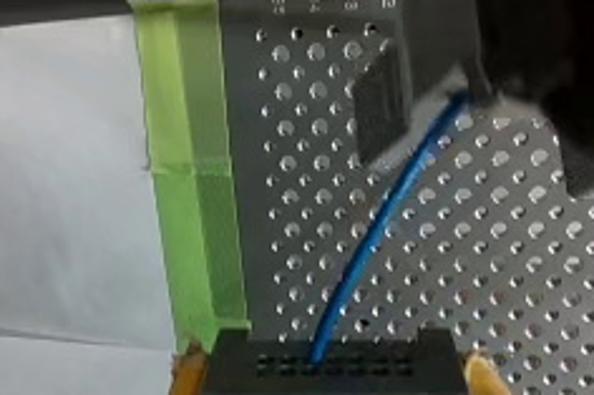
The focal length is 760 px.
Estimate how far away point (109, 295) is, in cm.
49.2
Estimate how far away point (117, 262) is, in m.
0.482
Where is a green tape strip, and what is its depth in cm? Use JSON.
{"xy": [177, 23], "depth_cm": 42.5}
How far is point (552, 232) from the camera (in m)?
0.420
